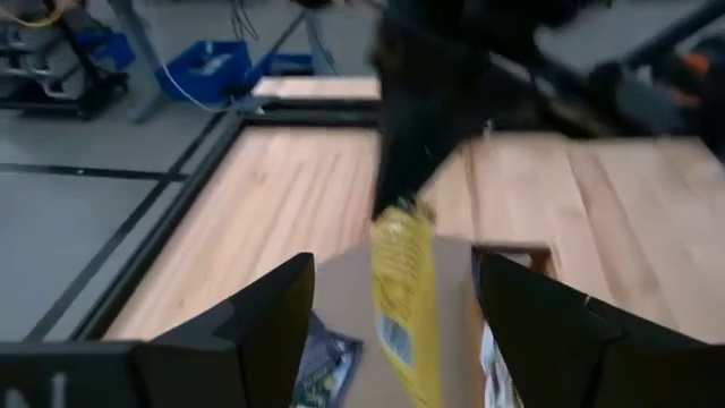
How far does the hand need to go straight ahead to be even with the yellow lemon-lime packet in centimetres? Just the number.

2.5

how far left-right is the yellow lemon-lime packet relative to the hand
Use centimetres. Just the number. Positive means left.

-0.4

